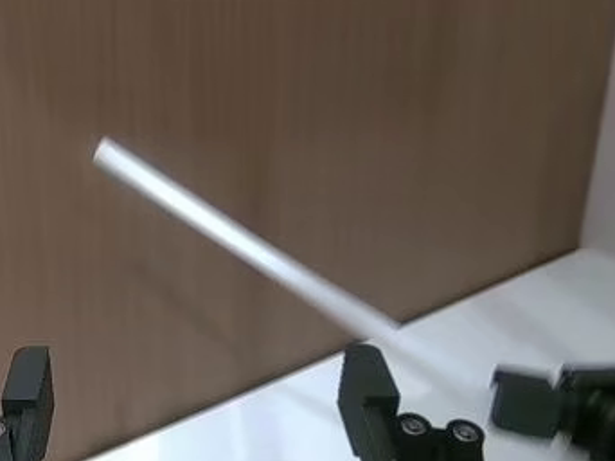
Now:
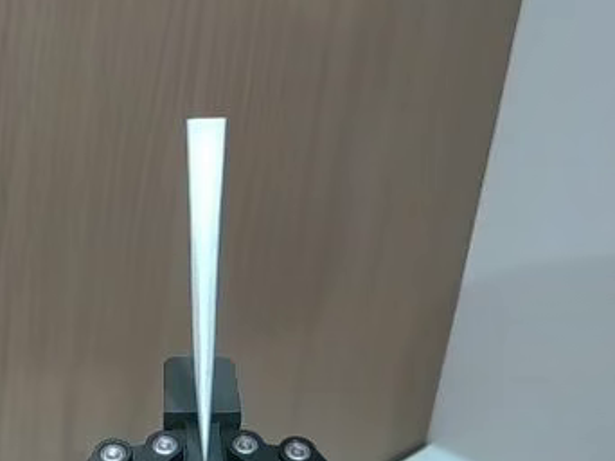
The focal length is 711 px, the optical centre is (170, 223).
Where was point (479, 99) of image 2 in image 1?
out of view
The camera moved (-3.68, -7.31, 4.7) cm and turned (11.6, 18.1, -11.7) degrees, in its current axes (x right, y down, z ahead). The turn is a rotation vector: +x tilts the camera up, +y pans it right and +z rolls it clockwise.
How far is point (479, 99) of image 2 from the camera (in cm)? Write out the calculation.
Match in image 1: out of view, so can't triangulate
Depth ≈ 64.3 cm
